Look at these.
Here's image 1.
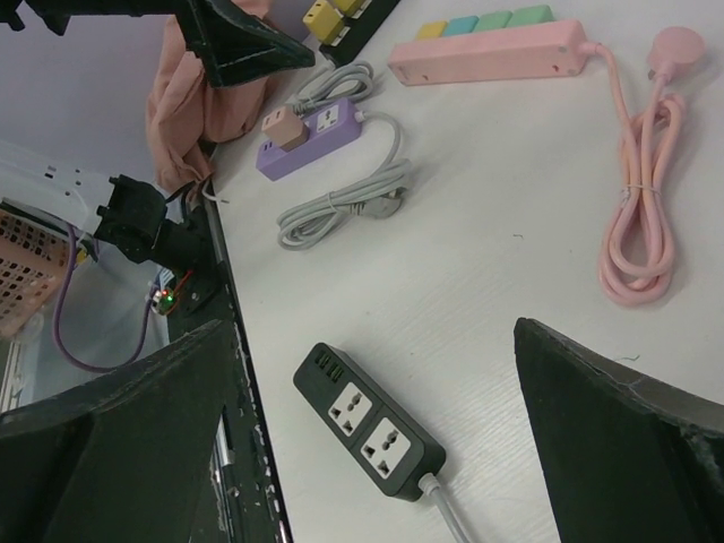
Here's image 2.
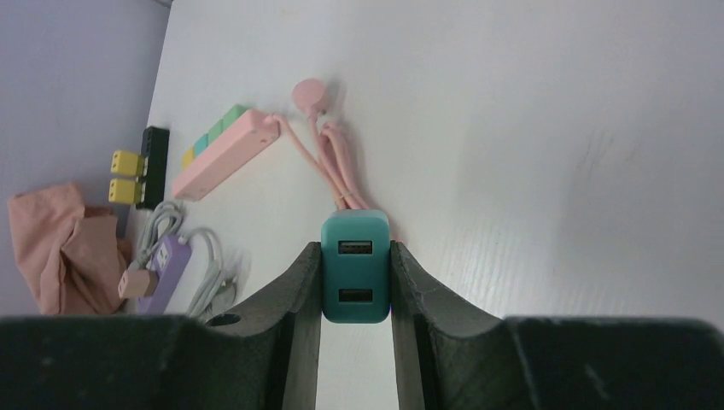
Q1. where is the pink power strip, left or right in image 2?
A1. Left.

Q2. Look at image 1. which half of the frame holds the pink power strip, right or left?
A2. Right.

